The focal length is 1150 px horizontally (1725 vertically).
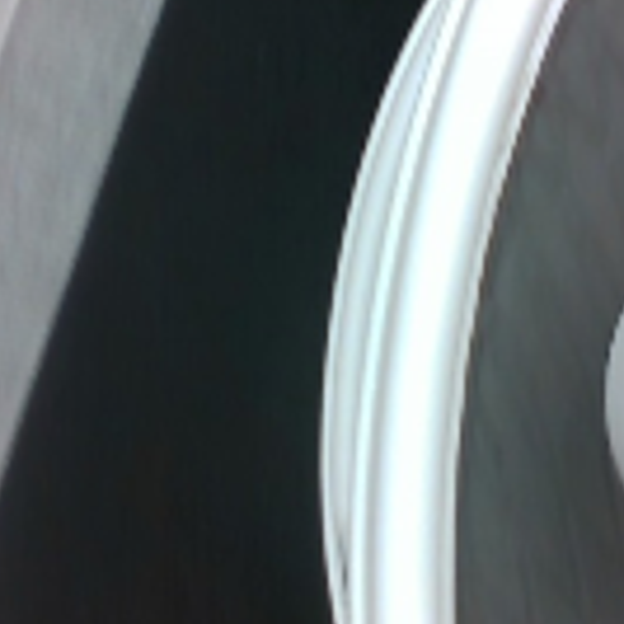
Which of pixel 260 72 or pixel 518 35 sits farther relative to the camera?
pixel 260 72

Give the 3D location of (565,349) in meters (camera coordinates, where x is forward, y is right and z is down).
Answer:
(0.219, 0.048, 0.005)

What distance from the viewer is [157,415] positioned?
0.388m

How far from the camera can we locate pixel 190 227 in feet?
1.276

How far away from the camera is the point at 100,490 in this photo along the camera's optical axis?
1.271 feet

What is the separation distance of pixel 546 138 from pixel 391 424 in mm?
47

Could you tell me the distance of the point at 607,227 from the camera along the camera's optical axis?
0.219 meters

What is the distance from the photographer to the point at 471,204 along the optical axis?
8.37 inches

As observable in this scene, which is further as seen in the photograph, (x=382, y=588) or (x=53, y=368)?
(x=53, y=368)

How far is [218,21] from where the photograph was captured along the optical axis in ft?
1.278

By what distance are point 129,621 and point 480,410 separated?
201 millimetres

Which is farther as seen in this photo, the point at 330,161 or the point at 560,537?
the point at 330,161

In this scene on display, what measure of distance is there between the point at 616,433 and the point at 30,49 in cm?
24.2

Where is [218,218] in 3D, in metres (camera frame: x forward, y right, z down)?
(0.389, -0.032, -0.021)

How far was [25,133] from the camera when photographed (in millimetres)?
386

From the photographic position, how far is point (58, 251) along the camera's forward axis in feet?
1.270

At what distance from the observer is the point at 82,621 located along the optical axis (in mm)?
387

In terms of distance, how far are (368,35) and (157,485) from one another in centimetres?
12.4

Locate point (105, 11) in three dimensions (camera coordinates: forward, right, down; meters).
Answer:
(0.388, -0.069, -0.067)

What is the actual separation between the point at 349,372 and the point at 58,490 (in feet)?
0.333

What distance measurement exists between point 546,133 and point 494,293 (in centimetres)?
2.3
